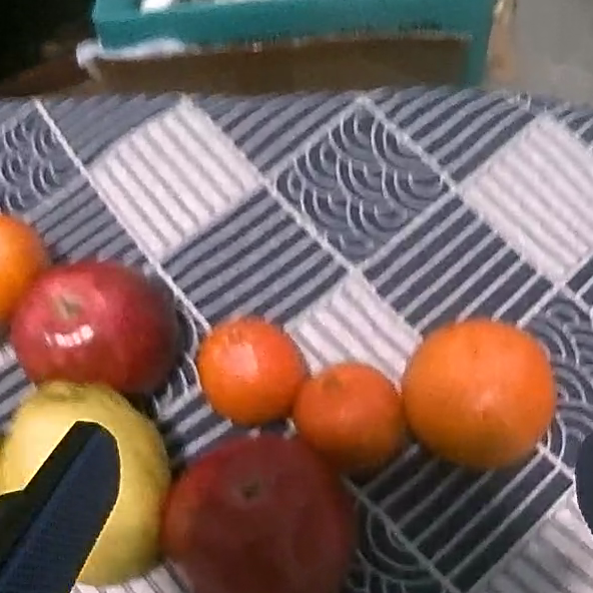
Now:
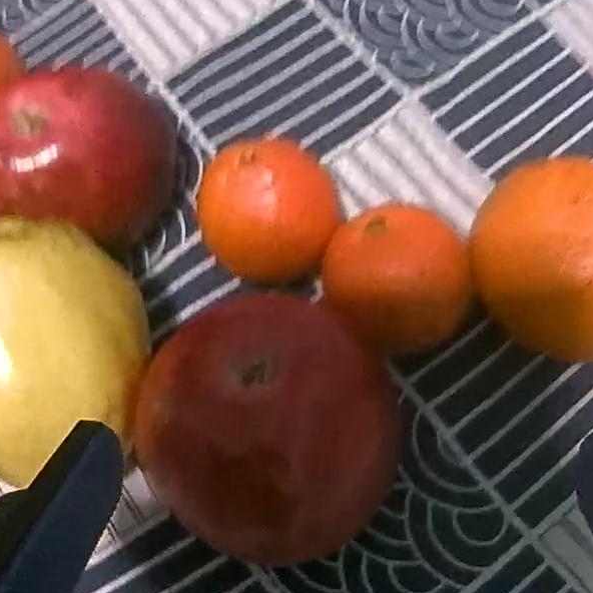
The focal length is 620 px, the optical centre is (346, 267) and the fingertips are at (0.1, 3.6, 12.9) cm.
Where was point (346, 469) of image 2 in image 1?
[320, 554]
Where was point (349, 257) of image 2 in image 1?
[312, 404]
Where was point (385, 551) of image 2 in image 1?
out of view
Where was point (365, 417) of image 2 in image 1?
[331, 517]
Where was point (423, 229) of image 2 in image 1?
[366, 381]
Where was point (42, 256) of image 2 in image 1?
[93, 413]
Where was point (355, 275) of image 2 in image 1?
[317, 417]
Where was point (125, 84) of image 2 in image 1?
[135, 273]
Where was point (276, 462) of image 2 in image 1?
[269, 551]
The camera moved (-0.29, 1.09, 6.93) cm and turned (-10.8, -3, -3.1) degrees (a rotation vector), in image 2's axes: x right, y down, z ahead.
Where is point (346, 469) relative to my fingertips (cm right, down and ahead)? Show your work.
Same point in image 1: (320, 554)
Lens distortion: too large to triangulate
Estimated depth ≈ 13.5 cm
Right of the camera ≈ 0.0 cm
Down from the camera ≈ 4.6 cm
Offset = (right, down, depth) - fingertips = (0.0, 4.6, 13.5) - (0.1, 3.6, 12.9) = (-0.1, 1.0, 0.6) cm
Would closing now pinch that exact spot? maybe
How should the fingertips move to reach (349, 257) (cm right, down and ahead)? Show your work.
Same point in image 1: (312, 404)
Lens distortion: too large to triangulate
Estimated depth ≈ 17.6 cm
Right of the camera = (x - centre x) * depth / focal length = (349 - 346) * 17.6 / 620 = 0.1 cm
Down from the camera = (y - centre y) * depth / focal length = (257 - 267) * 17.6 / 620 = -0.3 cm
Offset = (right, down, depth) - fingertips = (0.1, -0.3, 17.6) - (0.1, 3.6, 12.9) = (0.0, -3.9, 4.7) cm
Would closing now pinch that exact spot? no
